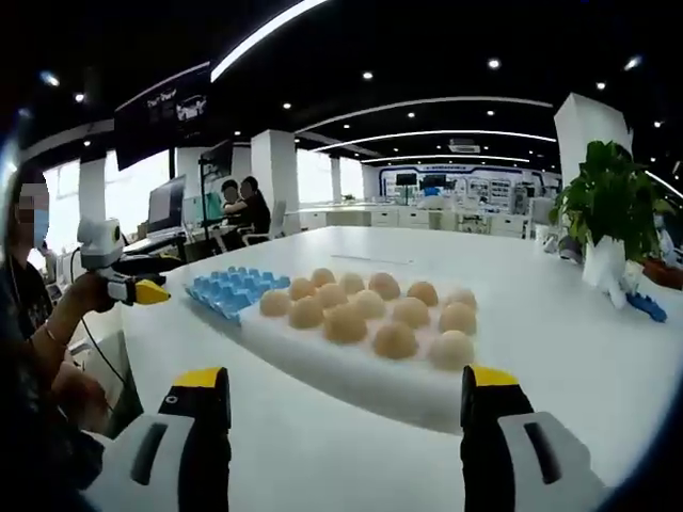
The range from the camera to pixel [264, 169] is 436.2 centimeters.
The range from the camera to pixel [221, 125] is 342.7 centimeters.
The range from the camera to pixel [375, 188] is 651.7 centimeters.
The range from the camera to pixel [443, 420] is 13.9 centimeters.
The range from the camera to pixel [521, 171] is 486.9 centimeters.
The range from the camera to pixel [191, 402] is 6.2 centimeters.
